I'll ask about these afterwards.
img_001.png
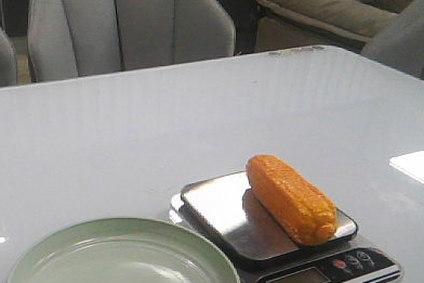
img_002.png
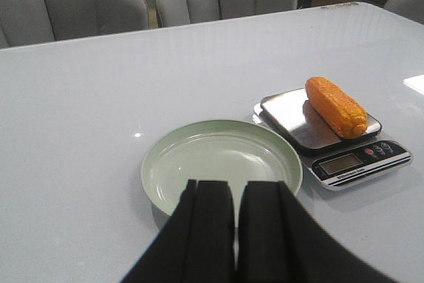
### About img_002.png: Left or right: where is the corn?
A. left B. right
B.

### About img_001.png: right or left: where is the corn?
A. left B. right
B.

